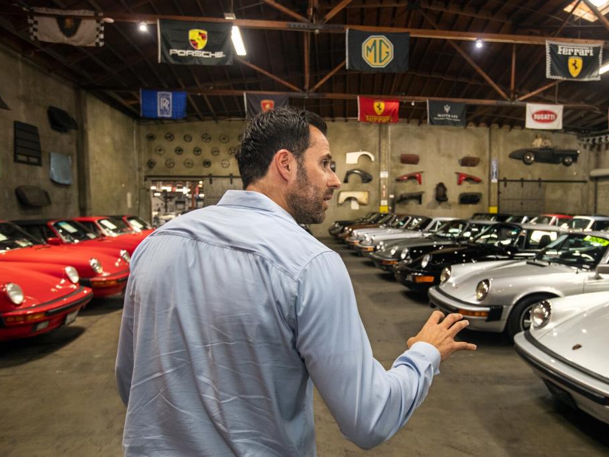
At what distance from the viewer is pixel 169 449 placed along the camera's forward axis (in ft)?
2.73

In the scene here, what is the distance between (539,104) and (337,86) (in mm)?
7898

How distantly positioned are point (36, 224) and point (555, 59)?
1163 cm

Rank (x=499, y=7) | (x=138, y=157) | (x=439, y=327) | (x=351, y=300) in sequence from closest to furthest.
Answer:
(x=351, y=300) → (x=439, y=327) → (x=499, y=7) → (x=138, y=157)

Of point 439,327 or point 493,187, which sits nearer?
point 439,327

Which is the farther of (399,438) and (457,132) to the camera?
(457,132)

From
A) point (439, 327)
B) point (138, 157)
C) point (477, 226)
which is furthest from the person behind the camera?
point (138, 157)

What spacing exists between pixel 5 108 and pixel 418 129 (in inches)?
694

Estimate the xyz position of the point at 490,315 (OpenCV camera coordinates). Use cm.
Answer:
(209, 98, 432)

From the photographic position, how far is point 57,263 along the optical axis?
5285mm

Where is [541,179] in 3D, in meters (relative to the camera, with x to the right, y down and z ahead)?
(13.06, -2.70, 21.15)

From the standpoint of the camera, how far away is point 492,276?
15.0 ft

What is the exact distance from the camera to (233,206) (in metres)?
0.94

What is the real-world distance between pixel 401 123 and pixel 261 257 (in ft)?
69.2

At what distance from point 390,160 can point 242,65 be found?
9.70 meters

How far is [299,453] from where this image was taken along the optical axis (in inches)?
33.6

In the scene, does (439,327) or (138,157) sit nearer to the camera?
(439,327)

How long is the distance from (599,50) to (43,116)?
1486 cm

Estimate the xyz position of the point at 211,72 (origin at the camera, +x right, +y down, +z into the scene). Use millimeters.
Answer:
(-3498, -5839, 14238)

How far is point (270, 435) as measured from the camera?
2.65 ft

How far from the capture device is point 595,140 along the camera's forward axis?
20478 millimetres

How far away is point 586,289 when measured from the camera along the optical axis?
13.9 ft

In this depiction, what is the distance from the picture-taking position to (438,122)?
12.5 meters
